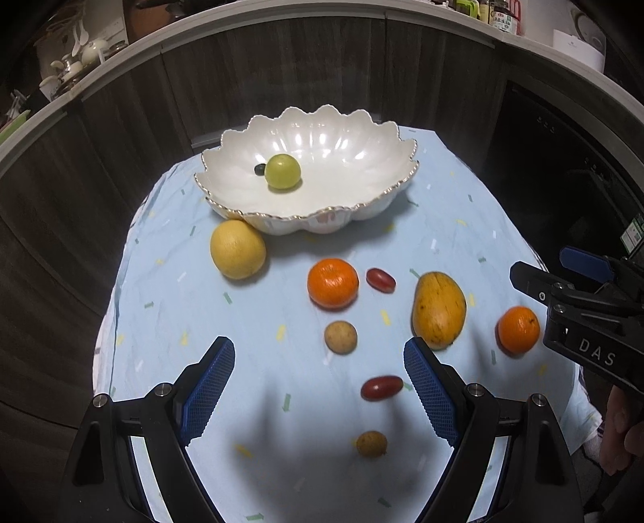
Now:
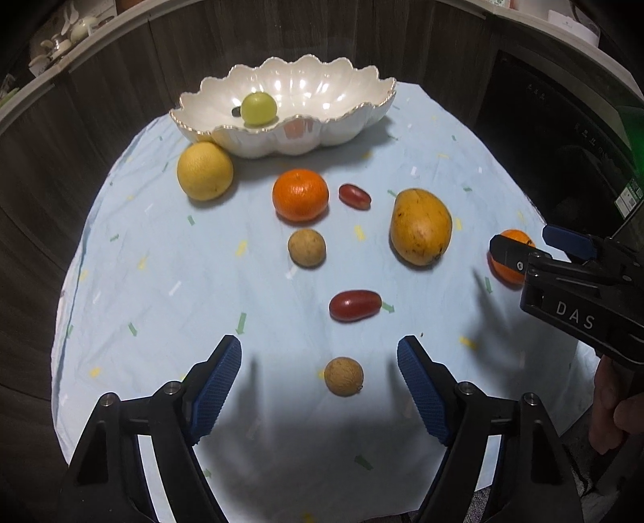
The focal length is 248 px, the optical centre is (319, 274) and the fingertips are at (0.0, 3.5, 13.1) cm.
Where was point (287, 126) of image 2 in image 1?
[319, 216]
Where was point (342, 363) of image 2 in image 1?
[371, 435]
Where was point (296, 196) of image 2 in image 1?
[330, 290]
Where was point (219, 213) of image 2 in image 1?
[256, 293]
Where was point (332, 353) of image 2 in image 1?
[363, 428]
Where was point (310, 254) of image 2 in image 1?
[345, 346]
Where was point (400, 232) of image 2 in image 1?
[422, 324]
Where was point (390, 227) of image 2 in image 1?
[412, 312]
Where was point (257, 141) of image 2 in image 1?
[289, 225]
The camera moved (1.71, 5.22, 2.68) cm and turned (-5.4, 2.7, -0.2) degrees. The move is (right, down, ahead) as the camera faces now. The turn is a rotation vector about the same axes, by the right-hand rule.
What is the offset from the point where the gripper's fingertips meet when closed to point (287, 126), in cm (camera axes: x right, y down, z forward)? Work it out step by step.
Same point in image 1: (319, 216)
Lens distortion: too large to triangulate
Depth by eye ≈ 17.7 cm
Right of the camera ≈ -2.7 cm
Down from the camera ≈ -12.1 cm
Offset = (right, down, depth) - fingertips = (-2.7, -12.1, 17.7) - (0.0, 3.5, 13.1) = (-2.7, -15.6, 4.6) cm
Between the fingers? no
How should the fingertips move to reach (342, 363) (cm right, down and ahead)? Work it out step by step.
Same point in image 1: (371, 435)
Lens distortion: too large to triangulate
Depth by eye ≈ 13.0 cm
Right of the camera ≈ 1.3 cm
Down from the camera ≈ 4.9 cm
Offset = (right, down, depth) - fingertips = (1.3, 4.9, 13.0) - (0.0, 3.5, 13.1) = (1.3, 1.4, -0.1) cm
Between the fingers? maybe
